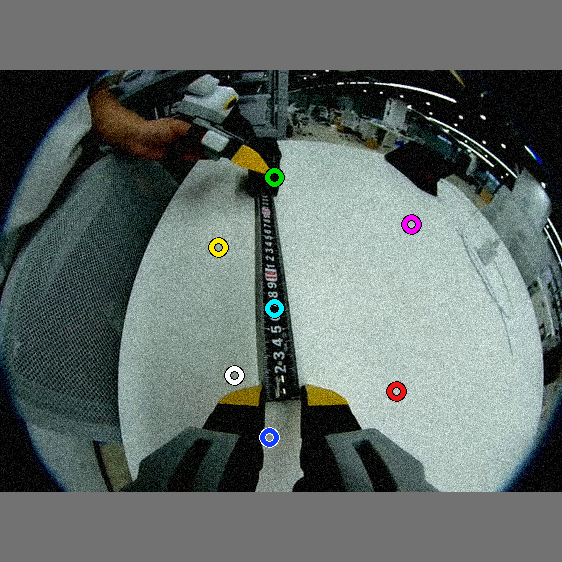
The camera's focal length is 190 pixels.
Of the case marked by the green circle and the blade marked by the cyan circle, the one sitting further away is the case.
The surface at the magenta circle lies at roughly 23 cm from the camera.
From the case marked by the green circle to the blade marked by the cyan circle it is 19 cm.
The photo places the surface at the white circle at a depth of 13 cm.
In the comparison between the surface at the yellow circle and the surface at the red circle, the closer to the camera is the surface at the red circle.
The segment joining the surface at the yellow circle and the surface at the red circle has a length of 23 cm.
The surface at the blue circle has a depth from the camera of 11 cm.
